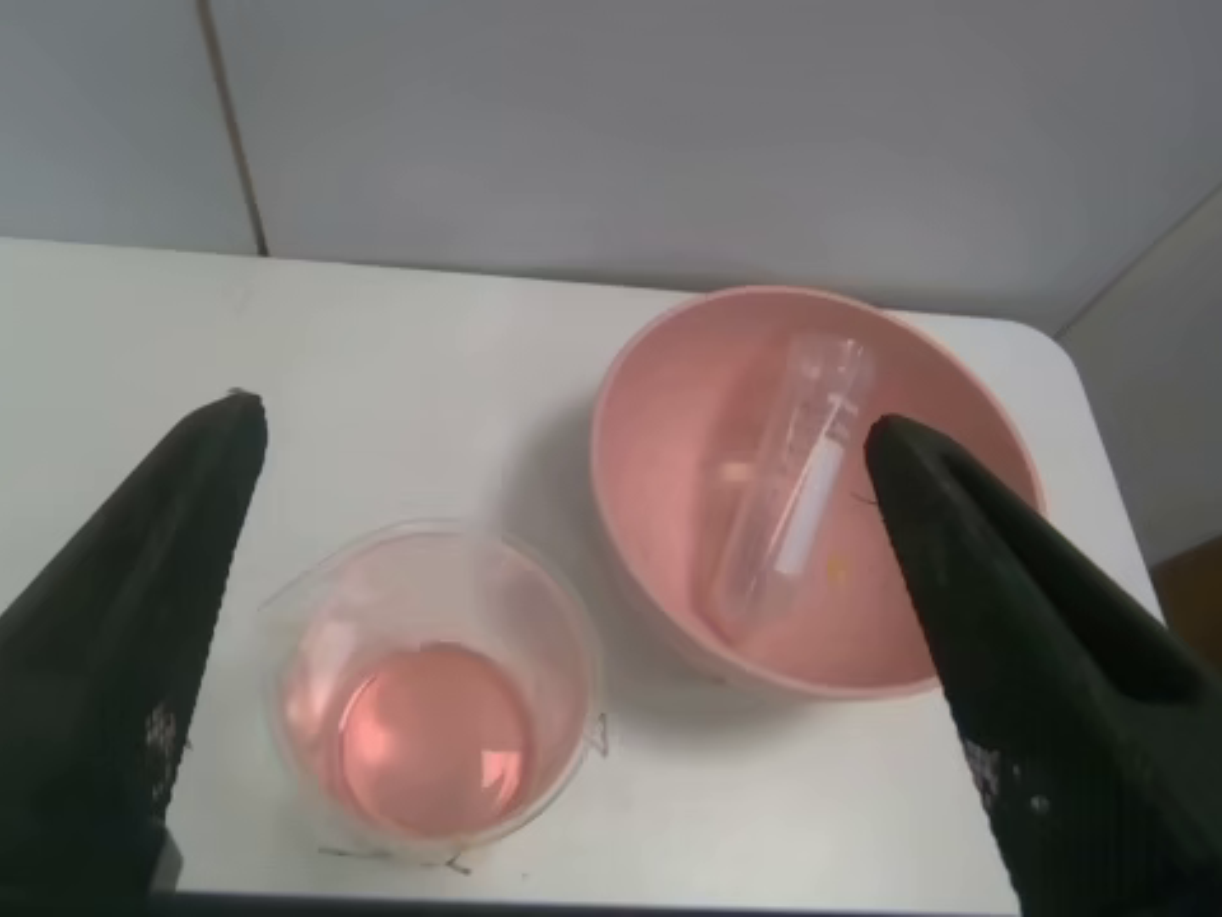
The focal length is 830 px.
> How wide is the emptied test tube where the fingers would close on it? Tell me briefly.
About 2.9 centimetres.
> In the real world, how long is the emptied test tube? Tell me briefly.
About 12.0 centimetres, I think.
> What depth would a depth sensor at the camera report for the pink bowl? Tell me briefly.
32.0 centimetres from the camera.
